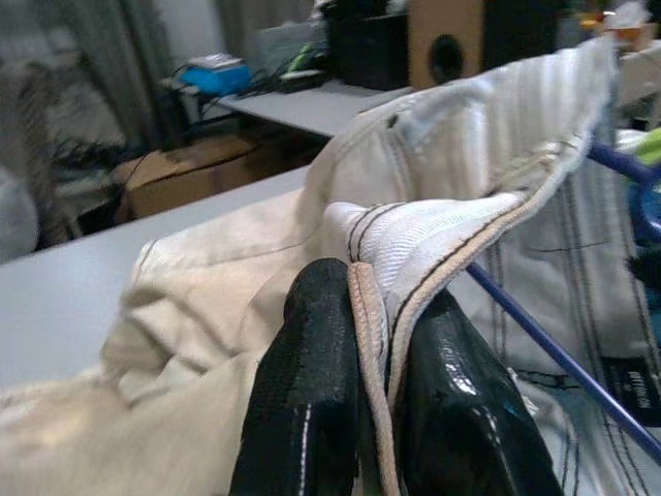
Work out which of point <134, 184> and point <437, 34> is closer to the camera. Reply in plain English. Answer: Point <437, 34>, by the look of it.
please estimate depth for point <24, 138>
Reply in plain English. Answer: The camera is 97.1 centimetres from point <24, 138>.
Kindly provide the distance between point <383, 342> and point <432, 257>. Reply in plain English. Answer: I'd say 1.8 centimetres.
